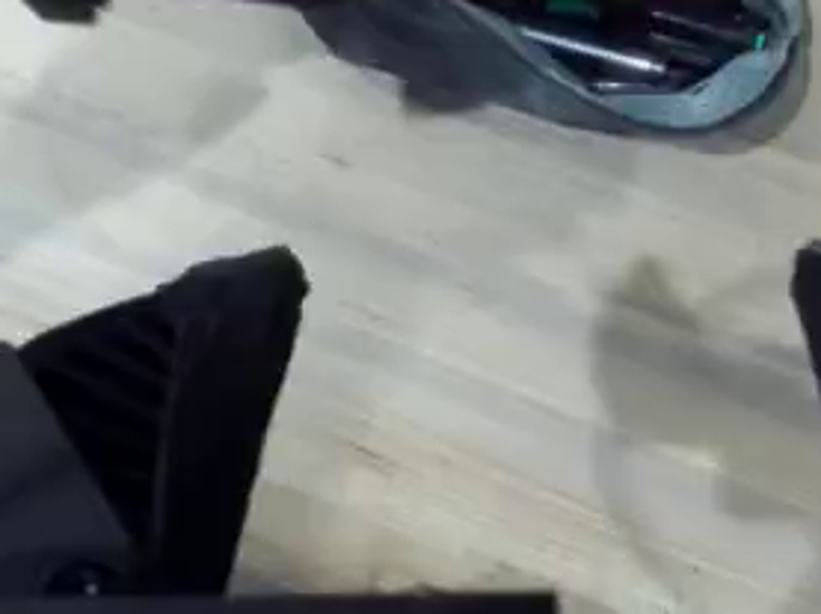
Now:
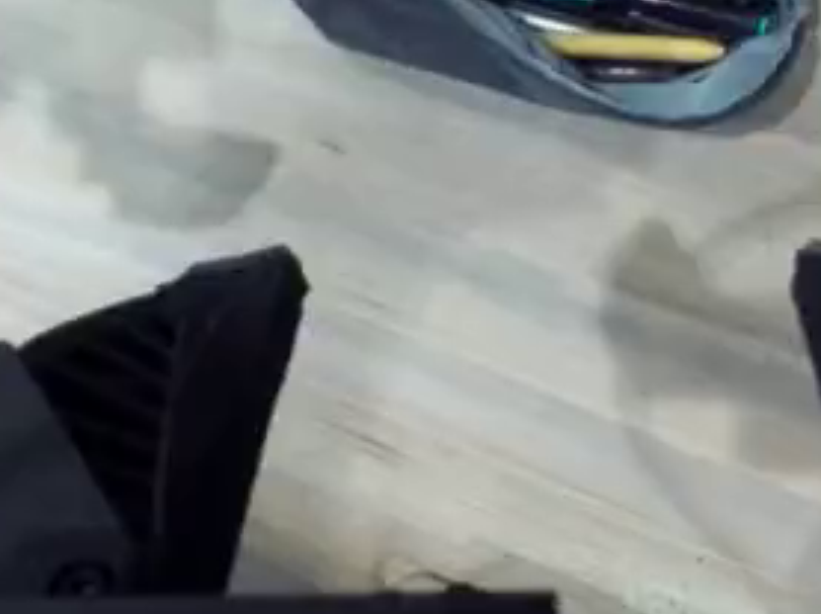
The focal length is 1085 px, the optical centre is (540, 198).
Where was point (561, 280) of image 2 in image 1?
[558, 291]
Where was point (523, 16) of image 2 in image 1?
[529, 28]
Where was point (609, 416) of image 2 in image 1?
[606, 428]
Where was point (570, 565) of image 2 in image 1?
[564, 576]
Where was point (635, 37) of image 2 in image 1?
[636, 49]
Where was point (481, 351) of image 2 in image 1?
[480, 362]
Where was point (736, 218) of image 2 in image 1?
[730, 230]
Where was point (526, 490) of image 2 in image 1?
[522, 501]
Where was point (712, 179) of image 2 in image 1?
[708, 193]
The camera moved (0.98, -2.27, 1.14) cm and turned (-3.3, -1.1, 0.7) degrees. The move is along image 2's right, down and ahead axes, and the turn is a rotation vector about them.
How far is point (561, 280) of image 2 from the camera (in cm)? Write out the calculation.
In image 1: (558, 291)
Lens distortion: small
Corrected for the turn = (558, 291) rotated by (3.3, 1.1, -0.7) degrees = (580, 228)
Disparity in y = 228 - 280 = -52 px
Pixels from centre = 228 - 198 = 30 px
Depth = (focal length * move down - pixels from centre * move ahead) / disparity = (1085 * (-2.27) - 30 * 1.14) / (-52) = (-2462.95 - 34.2) / (-52) = -2497.15 / (-52) = 48.0 cm
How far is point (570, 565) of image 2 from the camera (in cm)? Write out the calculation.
In image 1: (564, 576)
Lens distortion: small
Corrected for the turn = (564, 576) rotated by (3.3, 1.1, -0.7) degrees = (588, 507)
Disparity in y = 507 - 565 = -58 px
Pixels from centre = 507 - 198 = 309 px
Depth = (focal length * move down - pixels from centre * move ahead) / disparity = (1085 * (-2.27) - 309 * 1.14) / (-58) = (-2462.95 - 352.26) / (-58) = -2815.21 / (-58) = 48.5 cm
